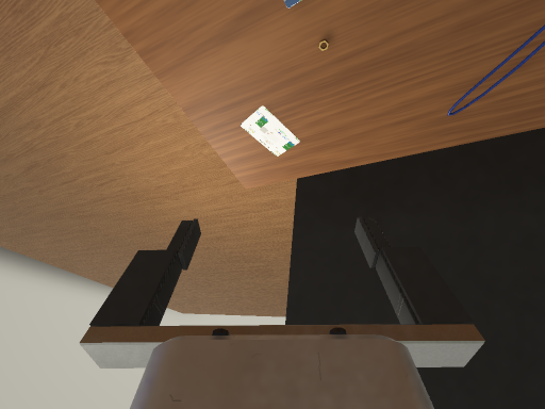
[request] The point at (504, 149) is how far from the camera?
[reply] About 0.646 m
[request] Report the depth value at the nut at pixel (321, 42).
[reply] About 0.277 m
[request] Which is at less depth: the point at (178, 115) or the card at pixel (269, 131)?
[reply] The card at pixel (269, 131)
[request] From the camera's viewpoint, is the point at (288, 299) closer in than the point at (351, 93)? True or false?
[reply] False
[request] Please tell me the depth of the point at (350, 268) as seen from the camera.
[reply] About 0.635 m
